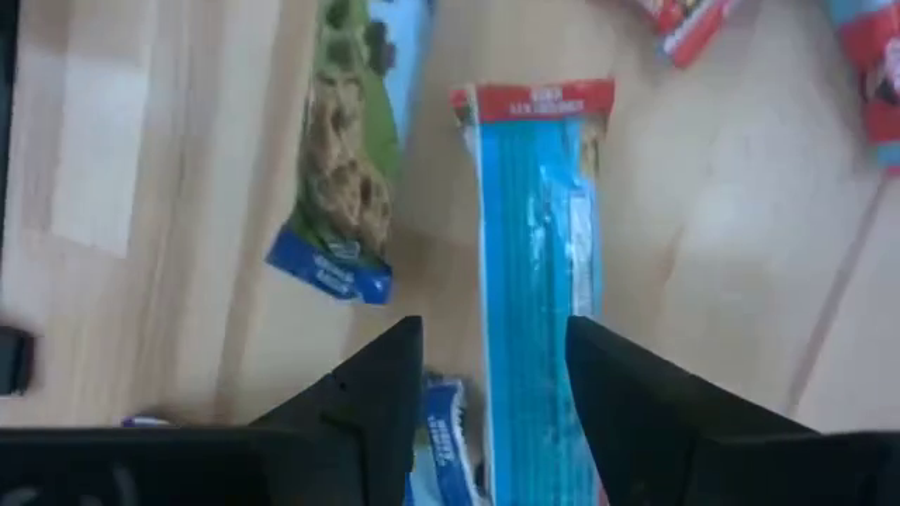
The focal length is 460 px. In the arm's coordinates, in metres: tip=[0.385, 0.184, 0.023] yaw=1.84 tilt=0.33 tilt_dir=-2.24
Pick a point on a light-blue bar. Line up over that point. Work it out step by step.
Light-blue bar: at (542, 241)
Where the gripper would land: (500, 323)
Error right in the picture: about 0.010 m
Error up in the picture: about 0.022 m
Picture right, in the arm's axes = (cos(yaw), sin(yaw)) = (cos(1.84), sin(1.84)) = (-0.266, 0.964)
Picture up, in the arm's axes = (-sin(yaw), cos(yaw)) = (-0.964, -0.266)
Move = error right * picture right + error up * picture up = 0.010 * (-0.266, 0.964) + 0.022 * (-0.964, -0.266) = (-0.024, 0.004) m
Target = tip + move = (0.385, 0.184) + (-0.024, 0.004) = (0.361, 0.188) m
Length of the move = sqrt((-0.024)^2 + 0.004^2) = 0.024 m
Lined up before moving (within 0.02 m)? 0.024 >= 0.02, so no
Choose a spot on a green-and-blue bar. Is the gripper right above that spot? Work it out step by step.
Green-and-blue bar: at (345, 183)
Where the gripper would land: (500, 323)
Error right in the picture: about -0.044 m
Error up in the picture: about 0.037 m
Picture right, in the arm's axes = (cos(yaw), sin(yaw)) = (cos(1.84), sin(1.84)) = (-0.266, 0.964)
Picture up, in the arm's axes = (-sin(yaw), cos(yaw)) = (-0.964, -0.266)
Move = error right * picture right + error up * picture up = -0.044 * (-0.266, 0.964) + 0.037 * (-0.964, -0.266) = (-0.024, -0.052) m
Target = tip + move = (0.385, 0.184) + (-0.024, -0.052) = (0.361, 0.132) m
Length of the move = sqrt((-0.024)^2 + (-0.052)^2) = 0.057 m
Lined up (within 0.02 m)? 0.057 >= 0.02, so no
